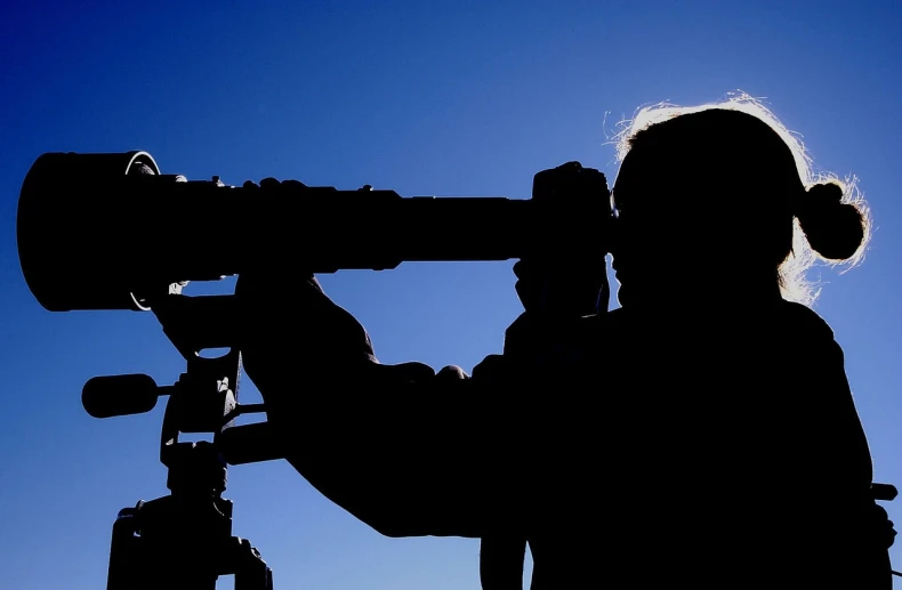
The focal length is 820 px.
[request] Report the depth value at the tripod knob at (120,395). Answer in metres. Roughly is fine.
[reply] 0.88 metres
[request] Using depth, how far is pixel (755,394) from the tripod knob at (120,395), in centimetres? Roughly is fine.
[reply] 64 centimetres
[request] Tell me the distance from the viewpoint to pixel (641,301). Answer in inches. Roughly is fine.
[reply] 30 inches
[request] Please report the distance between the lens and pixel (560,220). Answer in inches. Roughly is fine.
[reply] 34 inches
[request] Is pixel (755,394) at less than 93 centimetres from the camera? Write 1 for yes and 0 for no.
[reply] 1
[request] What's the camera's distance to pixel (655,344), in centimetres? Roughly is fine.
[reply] 73 centimetres
